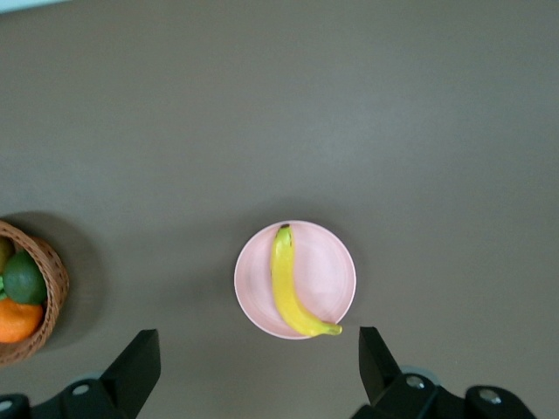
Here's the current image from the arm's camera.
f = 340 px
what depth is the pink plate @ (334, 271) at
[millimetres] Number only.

558

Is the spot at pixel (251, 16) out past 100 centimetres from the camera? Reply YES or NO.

NO.

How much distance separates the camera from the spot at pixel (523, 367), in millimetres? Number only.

569

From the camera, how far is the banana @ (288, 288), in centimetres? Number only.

54.2

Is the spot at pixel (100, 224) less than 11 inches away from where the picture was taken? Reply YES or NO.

NO.

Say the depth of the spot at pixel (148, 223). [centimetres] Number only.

57.3

